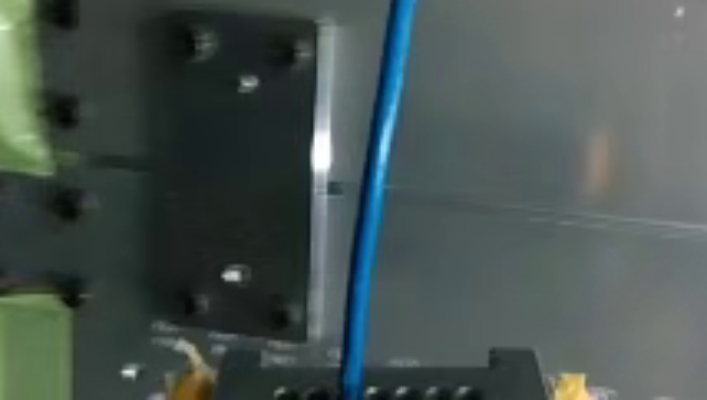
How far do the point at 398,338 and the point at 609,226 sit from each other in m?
0.07

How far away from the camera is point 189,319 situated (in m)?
0.31

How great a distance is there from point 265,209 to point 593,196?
0.10m

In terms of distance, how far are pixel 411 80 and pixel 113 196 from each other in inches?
4.06

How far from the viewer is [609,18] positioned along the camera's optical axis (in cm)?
27.7

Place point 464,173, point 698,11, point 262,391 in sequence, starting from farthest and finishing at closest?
point 464,173 > point 698,11 > point 262,391

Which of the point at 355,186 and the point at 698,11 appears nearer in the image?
the point at 698,11

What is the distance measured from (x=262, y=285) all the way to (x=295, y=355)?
26 millimetres

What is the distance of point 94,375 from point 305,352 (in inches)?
2.97

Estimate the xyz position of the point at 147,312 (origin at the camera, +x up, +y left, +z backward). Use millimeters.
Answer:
(-37, 68, -325)

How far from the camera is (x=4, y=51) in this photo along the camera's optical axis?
315mm

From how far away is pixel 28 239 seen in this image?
0.33 m

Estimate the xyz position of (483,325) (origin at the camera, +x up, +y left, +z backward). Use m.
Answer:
(-0.038, -0.040, -0.300)

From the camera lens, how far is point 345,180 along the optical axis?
0.30m

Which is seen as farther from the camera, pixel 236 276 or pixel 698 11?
pixel 236 276

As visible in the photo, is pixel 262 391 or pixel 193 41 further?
pixel 193 41

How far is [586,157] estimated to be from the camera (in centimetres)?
28.4

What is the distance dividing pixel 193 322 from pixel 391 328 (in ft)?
0.21

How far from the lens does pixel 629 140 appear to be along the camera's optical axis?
28.1cm

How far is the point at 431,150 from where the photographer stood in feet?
0.96

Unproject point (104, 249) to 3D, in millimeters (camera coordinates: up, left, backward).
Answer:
(-16, 81, -324)

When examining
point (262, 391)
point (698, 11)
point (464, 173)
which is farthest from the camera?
point (464, 173)

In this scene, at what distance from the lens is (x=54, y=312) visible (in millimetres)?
332
